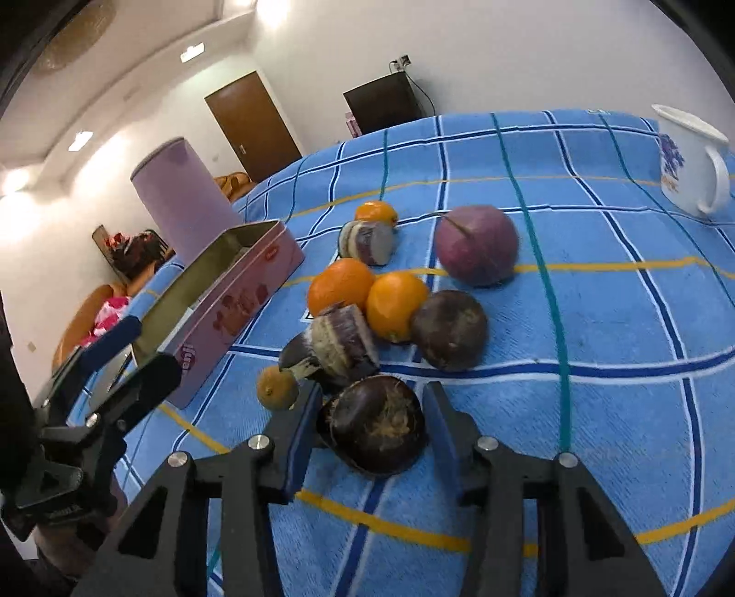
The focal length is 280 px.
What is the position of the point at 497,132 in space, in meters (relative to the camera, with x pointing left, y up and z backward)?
(-0.153, 0.224, -0.263)

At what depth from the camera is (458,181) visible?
0.899 ft

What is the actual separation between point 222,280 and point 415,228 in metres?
0.172

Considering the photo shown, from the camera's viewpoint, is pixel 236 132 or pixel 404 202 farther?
pixel 236 132

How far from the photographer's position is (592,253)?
144mm

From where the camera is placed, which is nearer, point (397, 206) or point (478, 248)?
point (478, 248)

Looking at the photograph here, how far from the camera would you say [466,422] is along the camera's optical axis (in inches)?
3.39

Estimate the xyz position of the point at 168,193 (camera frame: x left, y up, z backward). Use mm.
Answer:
(315, 192, -325)

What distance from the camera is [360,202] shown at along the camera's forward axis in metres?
0.325

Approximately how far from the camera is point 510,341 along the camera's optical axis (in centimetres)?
13.0

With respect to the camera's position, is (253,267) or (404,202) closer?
(253,267)

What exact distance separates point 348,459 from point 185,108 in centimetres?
476.3

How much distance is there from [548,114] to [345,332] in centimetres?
36.0

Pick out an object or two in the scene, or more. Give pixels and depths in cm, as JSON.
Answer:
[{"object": "small yellowish fruit", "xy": [277, 389], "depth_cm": 14.9}, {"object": "purple round fruit", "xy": [476, 246], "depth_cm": 13.8}, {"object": "dark brown fruit", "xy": [375, 425], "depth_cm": 10.1}]

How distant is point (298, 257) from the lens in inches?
10.62

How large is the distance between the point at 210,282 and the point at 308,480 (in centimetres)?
31.3

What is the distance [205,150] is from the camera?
3084mm

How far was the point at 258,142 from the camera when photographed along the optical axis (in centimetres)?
342.1
